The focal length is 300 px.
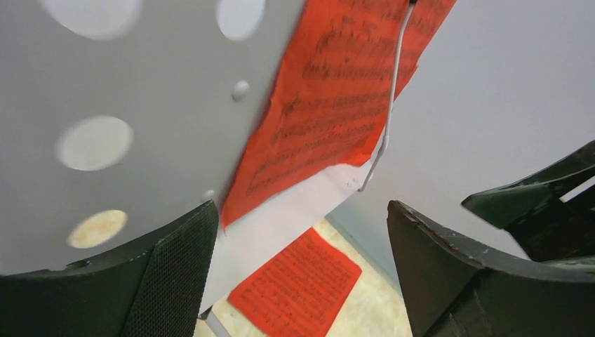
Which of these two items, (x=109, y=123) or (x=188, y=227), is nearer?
(x=109, y=123)

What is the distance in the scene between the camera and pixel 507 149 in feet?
1.93

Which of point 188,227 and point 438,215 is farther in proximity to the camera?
point 438,215

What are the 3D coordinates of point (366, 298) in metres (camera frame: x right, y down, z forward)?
(0.156, 0.317, 0.735)

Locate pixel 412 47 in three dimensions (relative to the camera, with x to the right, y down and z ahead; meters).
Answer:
(0.089, -0.098, 0.245)

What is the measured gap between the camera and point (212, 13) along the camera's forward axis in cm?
8.3

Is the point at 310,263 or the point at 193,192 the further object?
the point at 310,263

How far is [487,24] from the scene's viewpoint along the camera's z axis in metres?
0.55

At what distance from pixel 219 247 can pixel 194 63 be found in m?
0.13

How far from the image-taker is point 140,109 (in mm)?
87

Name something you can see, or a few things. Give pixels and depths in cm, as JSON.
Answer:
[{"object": "desk", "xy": [175, 91], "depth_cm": 9.2}]

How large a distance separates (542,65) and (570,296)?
64.0 cm

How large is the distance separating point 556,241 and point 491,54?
0.45m

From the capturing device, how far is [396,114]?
71.4 centimetres

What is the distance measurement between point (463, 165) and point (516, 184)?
0.44 meters

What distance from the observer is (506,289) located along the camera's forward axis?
0.06m

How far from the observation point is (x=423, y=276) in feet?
0.34

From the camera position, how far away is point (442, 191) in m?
0.69
